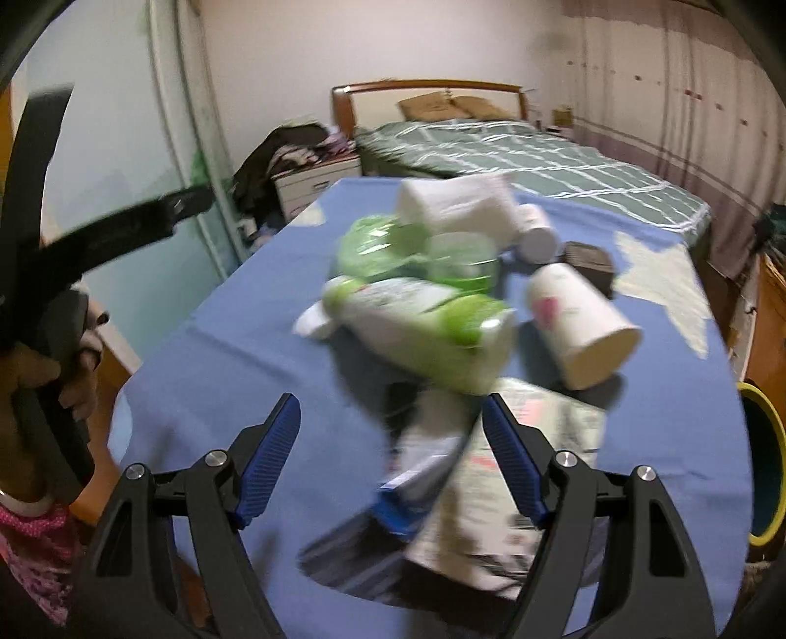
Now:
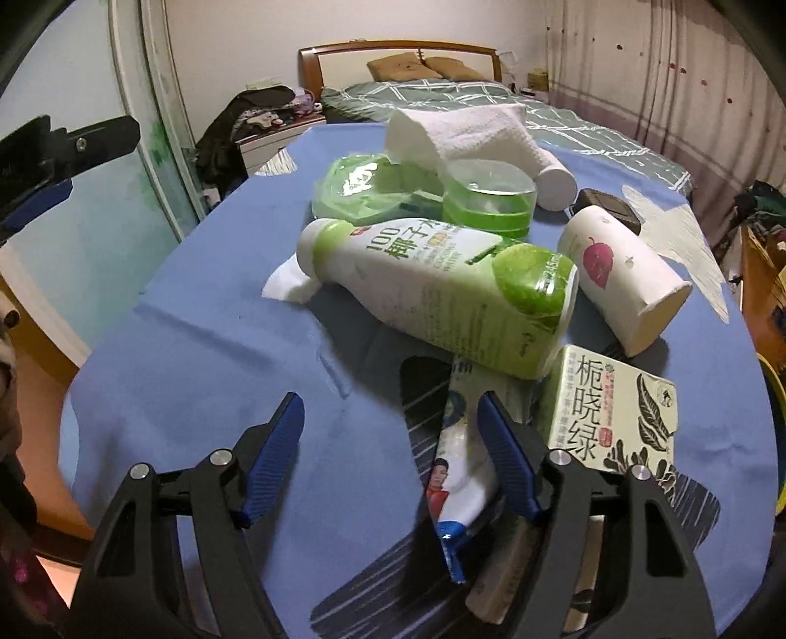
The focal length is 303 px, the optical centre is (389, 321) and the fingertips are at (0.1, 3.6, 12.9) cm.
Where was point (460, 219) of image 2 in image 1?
[437, 279]
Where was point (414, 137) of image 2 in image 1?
[416, 207]
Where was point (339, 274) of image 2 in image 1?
[348, 319]
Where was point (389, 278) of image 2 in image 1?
[375, 323]
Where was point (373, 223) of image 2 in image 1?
[374, 281]
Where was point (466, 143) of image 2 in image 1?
[455, 213]
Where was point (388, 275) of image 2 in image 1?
[374, 320]
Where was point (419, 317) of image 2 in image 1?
[395, 351]
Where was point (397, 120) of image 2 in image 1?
[404, 189]
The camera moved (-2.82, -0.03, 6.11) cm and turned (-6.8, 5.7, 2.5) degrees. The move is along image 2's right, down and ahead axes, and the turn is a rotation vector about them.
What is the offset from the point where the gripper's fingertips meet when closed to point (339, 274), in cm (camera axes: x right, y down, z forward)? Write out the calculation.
In image 1: (348, 319)
Lens distortion: small
Without the rotation = (348, 319) rotated by (6.8, -5.7, -2.5) degrees = (315, 285)
Shift in x = 315 - 339 = -24 px
Pixels from centre = 315 - 389 = -74 px
Depth = (focal length * move right - pixels from centre * move ahead) / shift = (303 * (-2.82) - (-74) * 6.11) / (-24) = (-854.46 - (-452.14)) / (-24) = -402.32 / (-24) = 16.8 cm
Right of the camera = (x - centre x) * depth / focal length = (339 - 389) * 16.8 / 303 = -2.8 cm
Down from the camera = (y - centre y) * depth / focal length = (274 - 321) * 16.8 / 303 = -2.6 cm
From the fingertips = (right, down, depth) - fingertips = (-2.8, -2.6, 16.8) - (0.1, 3.6, 12.9) = (-2.9, -6.2, 3.9) cm
Between the fingers? no
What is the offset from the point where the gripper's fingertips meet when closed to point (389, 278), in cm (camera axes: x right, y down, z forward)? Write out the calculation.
In image 1: (375, 323)
Lens distortion: small
Without the rotation = (375, 323) rotated by (6.8, -5.7, -2.5) degrees = (344, 288)
Shift in x = 344 - 389 = -45 px
Pixels from centre = 344 - 389 = -45 px
Depth = (focal length * move right - pixels from centre * move ahead) / shift = (303 * (-2.82) - (-45) * 6.11) / (-45) = (-854.46 - (-274.95)) / (-45) = -579.51 / (-45) = 12.9 cm
Right of the camera = (x - centre x) * depth / focal length = (389 - 389) * 12.9 / 303 = 0.0 cm
Down from the camera = (y - centre y) * depth / focal length = (278 - 321) * 12.9 / 303 = -1.8 cm
From the fingertips = (right, down, depth) - fingertips = (0.0, -1.8, 12.9) - (0.1, 3.6, 12.9) = (-0.1, -5.4, 0.0) cm
Between the fingers? no
